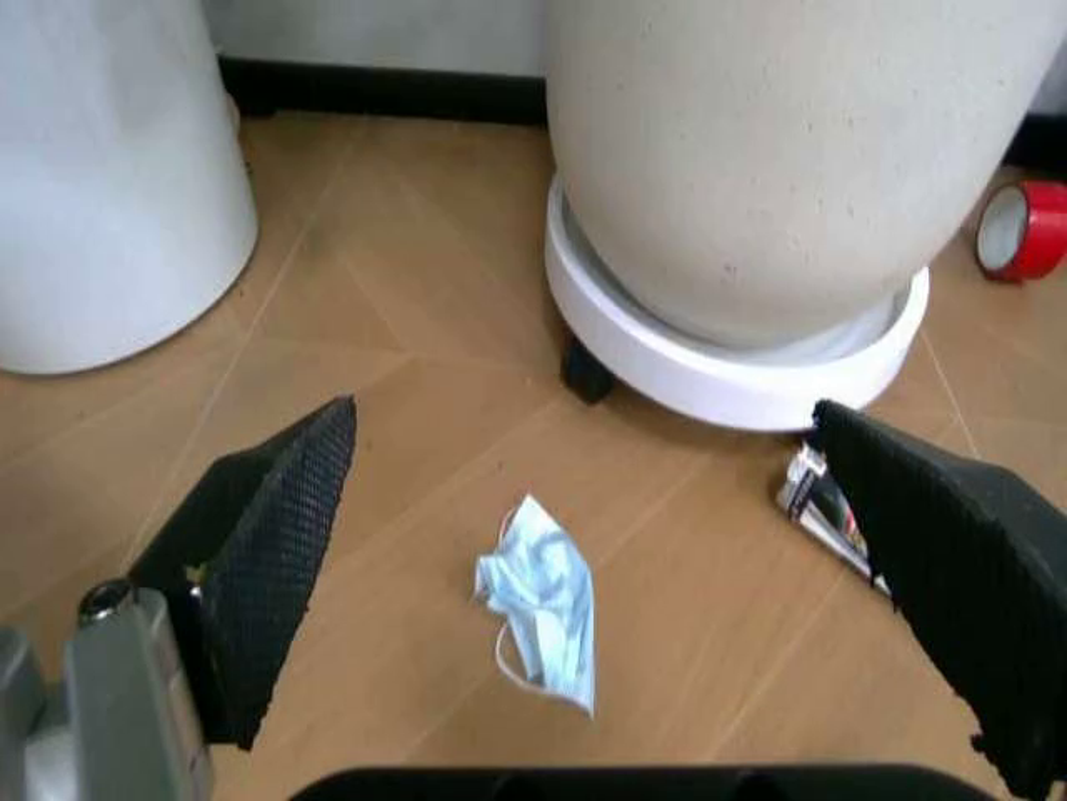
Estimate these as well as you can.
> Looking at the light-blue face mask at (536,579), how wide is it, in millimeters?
84 millimeters
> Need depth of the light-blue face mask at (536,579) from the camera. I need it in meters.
0.45 meters
